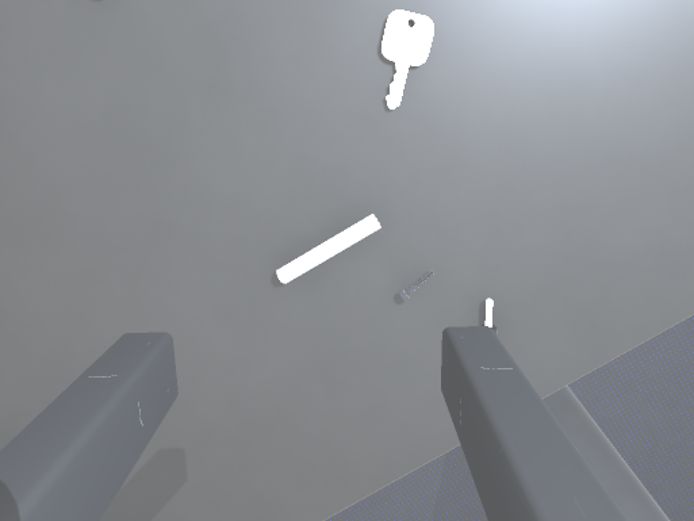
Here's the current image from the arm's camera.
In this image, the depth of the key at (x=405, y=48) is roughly 27.5 cm.
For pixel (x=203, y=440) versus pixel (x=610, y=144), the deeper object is pixel (x=203, y=440).
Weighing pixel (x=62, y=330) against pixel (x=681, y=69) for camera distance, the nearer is pixel (x=681, y=69).
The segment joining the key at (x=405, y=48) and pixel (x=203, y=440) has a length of 26.9 cm.
